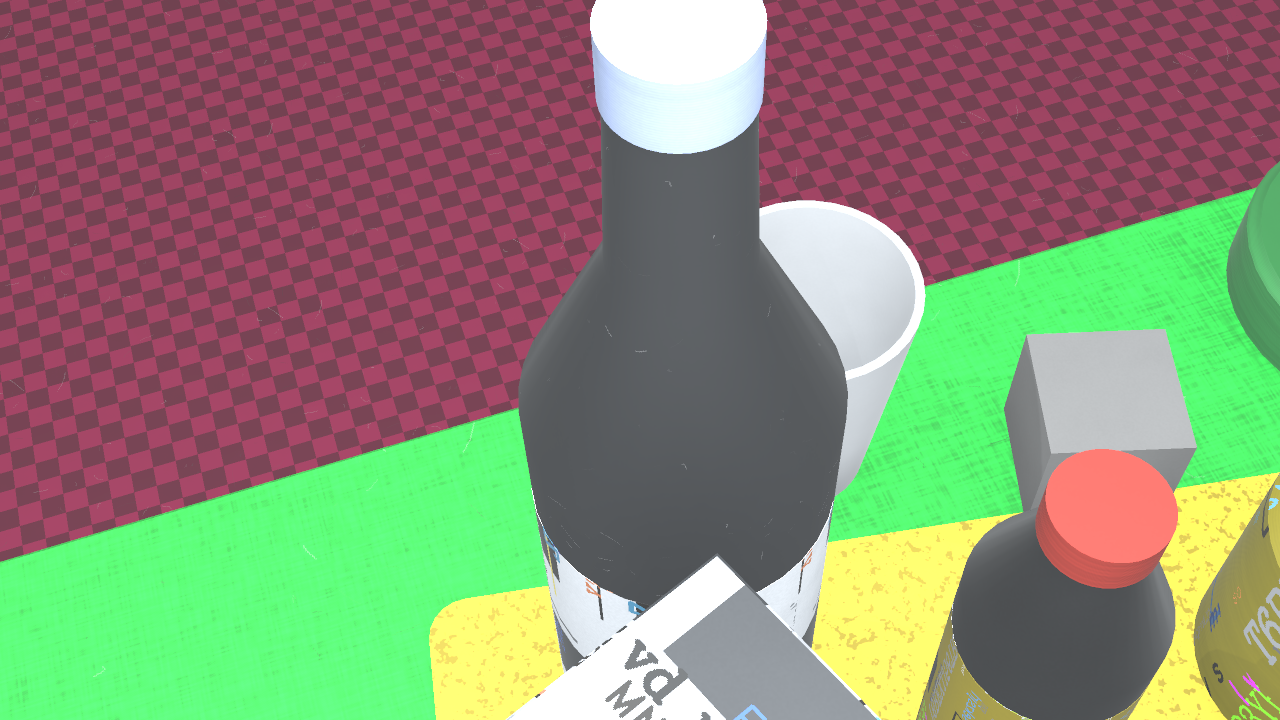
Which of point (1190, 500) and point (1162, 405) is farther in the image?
point (1190, 500)

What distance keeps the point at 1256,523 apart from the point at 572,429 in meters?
0.23

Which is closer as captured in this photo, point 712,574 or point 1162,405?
point 712,574

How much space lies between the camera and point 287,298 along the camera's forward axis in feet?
5.53

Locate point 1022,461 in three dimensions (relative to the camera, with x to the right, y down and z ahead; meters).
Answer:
(0.134, 0.036, 0.546)

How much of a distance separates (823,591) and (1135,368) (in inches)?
5.09

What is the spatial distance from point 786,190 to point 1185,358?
1.18 metres

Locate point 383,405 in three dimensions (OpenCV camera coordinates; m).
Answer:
(-0.264, 0.047, 1.604)

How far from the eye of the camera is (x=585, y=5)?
6.326 feet

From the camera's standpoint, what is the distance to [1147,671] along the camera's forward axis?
1.271 ft

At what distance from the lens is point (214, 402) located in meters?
1.61

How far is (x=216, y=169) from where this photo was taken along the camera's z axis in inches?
70.60

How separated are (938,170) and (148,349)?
2.920 feet

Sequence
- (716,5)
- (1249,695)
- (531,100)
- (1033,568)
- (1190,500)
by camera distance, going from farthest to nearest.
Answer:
(531,100) > (1190,500) > (1249,695) > (1033,568) > (716,5)

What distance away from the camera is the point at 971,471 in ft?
1.84

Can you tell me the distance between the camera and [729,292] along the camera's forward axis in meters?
0.31

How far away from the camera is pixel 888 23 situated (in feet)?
6.22
